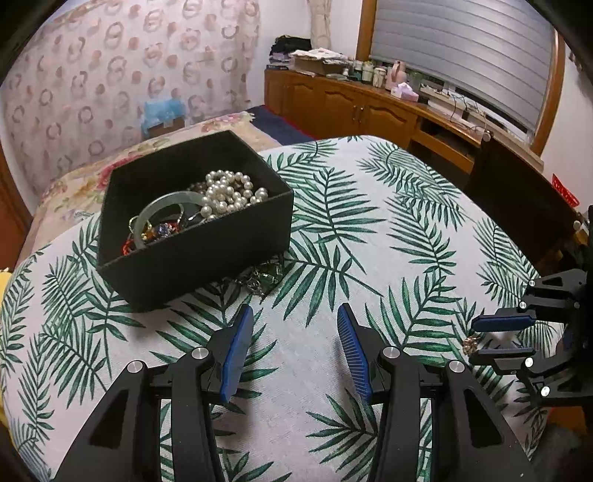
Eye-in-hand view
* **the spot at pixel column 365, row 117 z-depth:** 117.4 cm.
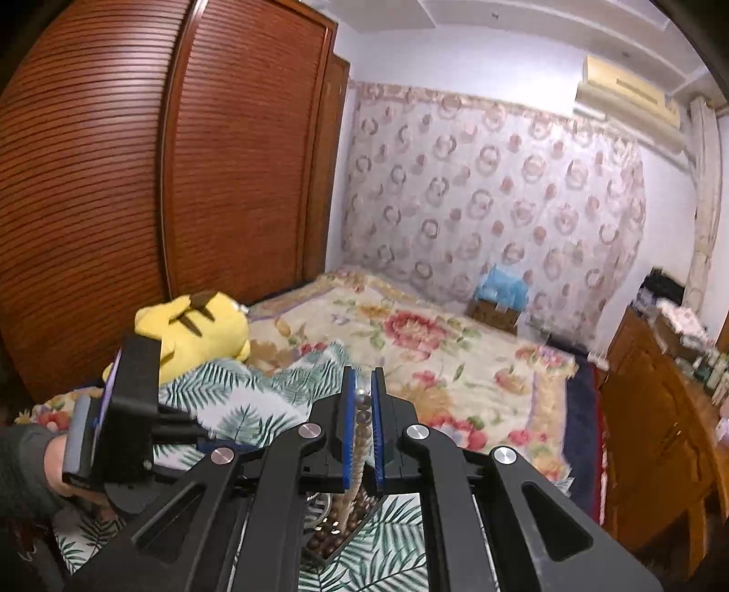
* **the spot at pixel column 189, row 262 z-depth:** 85.6 cm.
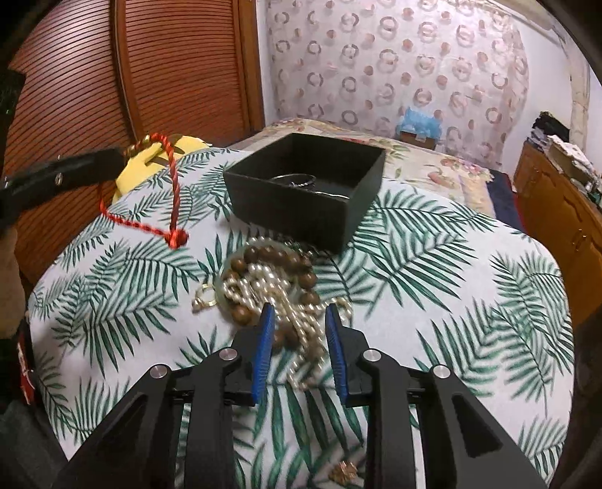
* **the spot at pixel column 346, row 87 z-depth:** 159.6 cm.
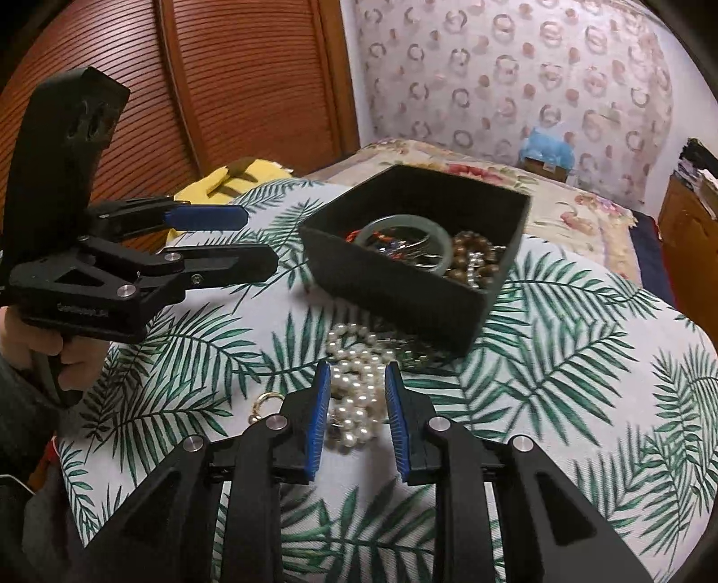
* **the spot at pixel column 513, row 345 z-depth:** 15.5 cm.
